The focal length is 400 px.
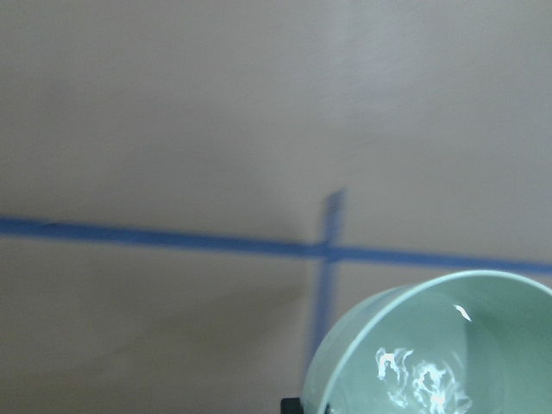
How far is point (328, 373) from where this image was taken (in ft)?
0.492

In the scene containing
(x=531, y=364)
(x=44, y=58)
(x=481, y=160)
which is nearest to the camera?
(x=531, y=364)

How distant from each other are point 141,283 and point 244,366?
0.077 m

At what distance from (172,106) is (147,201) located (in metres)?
0.057

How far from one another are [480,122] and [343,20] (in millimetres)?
126

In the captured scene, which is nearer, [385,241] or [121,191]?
[121,191]

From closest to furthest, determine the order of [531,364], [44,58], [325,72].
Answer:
1. [531,364]
2. [44,58]
3. [325,72]

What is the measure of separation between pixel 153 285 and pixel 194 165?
7.2 centimetres

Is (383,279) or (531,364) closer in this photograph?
(531,364)

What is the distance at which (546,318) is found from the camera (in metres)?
0.170

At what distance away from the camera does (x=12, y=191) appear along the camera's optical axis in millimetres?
207

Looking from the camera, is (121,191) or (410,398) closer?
(410,398)

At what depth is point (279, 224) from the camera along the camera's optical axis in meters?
0.246

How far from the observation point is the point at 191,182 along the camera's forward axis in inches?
9.15

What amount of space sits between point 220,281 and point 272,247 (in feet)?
0.122

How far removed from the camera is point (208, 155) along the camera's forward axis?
9.32 inches

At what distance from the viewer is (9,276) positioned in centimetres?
20.3

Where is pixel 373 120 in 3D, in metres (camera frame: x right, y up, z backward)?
(0.066, 0.060, -0.270)

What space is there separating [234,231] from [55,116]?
115 millimetres

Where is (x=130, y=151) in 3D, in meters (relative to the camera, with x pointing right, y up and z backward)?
(-0.082, 0.032, -0.225)

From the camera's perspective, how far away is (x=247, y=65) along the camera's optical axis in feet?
0.813

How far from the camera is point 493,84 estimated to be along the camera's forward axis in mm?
302

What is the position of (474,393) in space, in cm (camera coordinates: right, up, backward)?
(9.7, -9.0, -19.6)
